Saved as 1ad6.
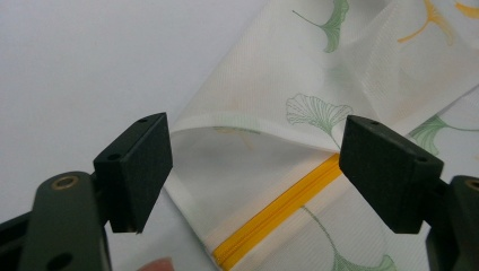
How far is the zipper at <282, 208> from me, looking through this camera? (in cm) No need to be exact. 14
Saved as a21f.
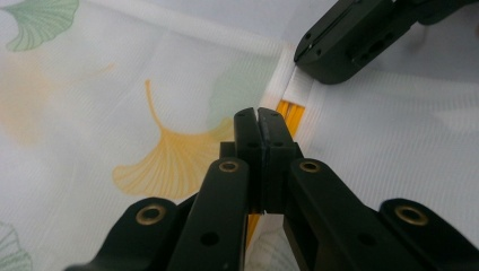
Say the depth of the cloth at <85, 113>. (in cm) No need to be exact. 12
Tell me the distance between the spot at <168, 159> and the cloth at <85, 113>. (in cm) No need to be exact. 5
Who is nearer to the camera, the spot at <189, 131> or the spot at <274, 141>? spot at <274, 141>
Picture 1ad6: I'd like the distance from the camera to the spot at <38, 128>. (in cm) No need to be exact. 17
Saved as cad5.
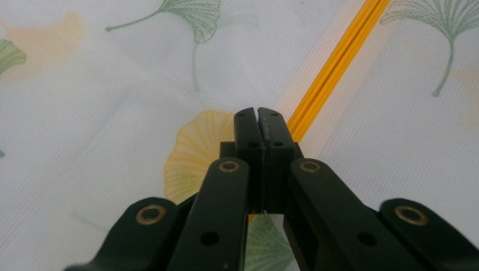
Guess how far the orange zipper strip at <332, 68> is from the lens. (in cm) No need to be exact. 12
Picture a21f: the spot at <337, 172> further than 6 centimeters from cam yes
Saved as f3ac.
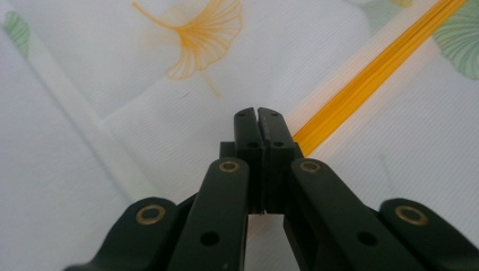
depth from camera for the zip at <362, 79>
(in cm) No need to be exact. 12
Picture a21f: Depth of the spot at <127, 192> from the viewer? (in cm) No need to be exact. 10
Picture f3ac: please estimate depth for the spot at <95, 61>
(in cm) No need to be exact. 13
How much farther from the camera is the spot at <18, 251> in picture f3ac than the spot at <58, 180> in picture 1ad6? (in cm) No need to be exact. 4
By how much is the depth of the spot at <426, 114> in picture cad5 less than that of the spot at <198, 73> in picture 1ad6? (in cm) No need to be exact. 8
